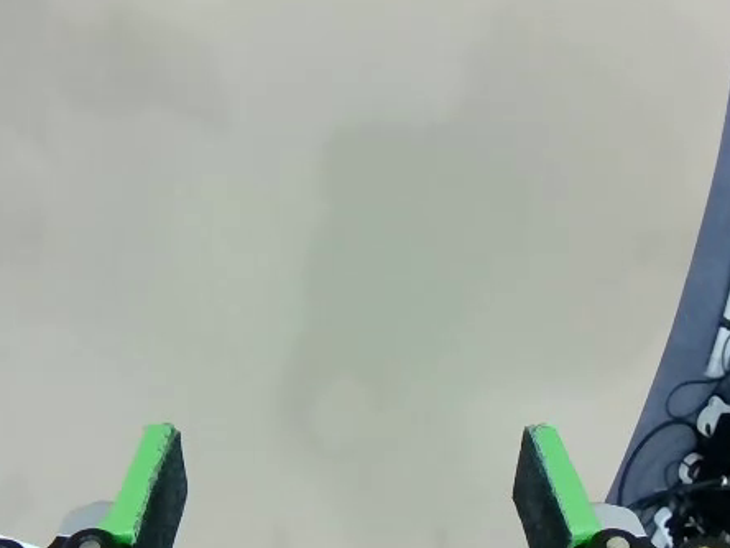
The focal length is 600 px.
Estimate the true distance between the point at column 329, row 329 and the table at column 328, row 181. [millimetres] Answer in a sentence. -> The Euclidean distance from the point at column 329, row 329 to the table at column 328, row 181 measures 79 millimetres.
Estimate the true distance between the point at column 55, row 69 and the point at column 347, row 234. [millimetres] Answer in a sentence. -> The Euclidean distance from the point at column 55, row 69 to the point at column 347, row 234 measures 182 millimetres.
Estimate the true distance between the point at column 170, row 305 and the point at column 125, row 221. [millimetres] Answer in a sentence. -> The Euclidean distance from the point at column 170, row 305 to the point at column 125, row 221 measures 51 millimetres.
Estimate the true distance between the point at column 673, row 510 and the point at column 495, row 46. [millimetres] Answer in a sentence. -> The Euclidean distance from the point at column 673, row 510 to the point at column 495, row 46 measures 1593 millimetres.
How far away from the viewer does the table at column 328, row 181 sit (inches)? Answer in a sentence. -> Relative to the camera, the table at column 328, row 181 sits at a depth of 11.9 inches.
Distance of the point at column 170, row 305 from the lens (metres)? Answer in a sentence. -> The range from the camera to the point at column 170, row 305 is 0.304 metres.
